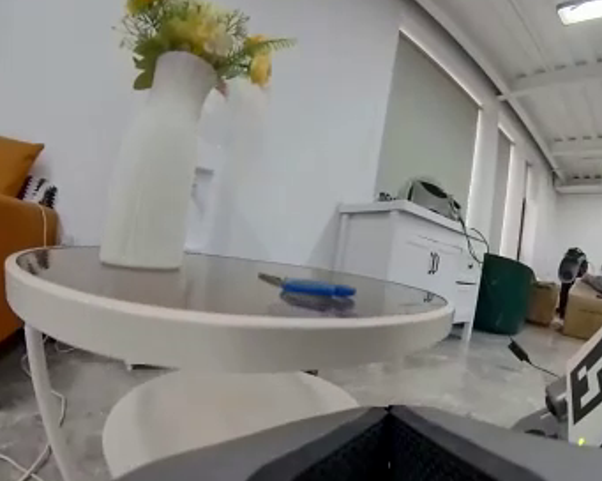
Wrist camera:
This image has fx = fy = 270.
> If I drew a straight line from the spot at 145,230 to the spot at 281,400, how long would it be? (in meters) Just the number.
0.396
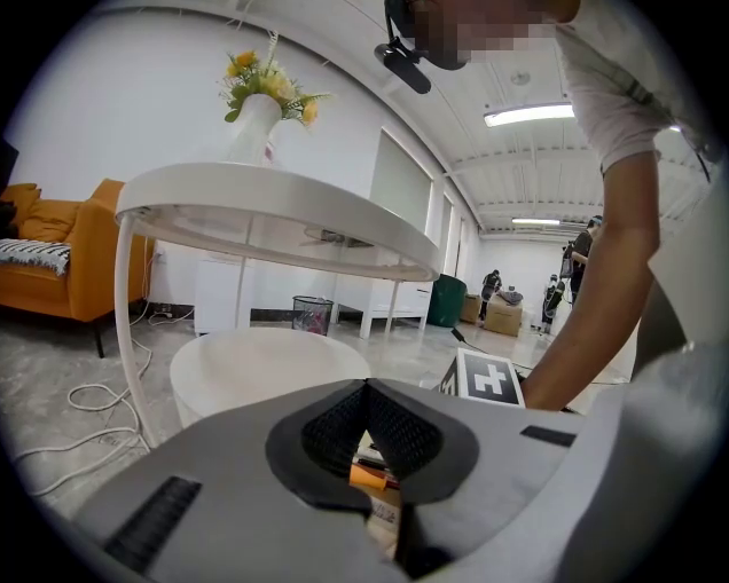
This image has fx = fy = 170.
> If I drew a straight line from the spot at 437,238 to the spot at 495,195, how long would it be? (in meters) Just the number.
2.246
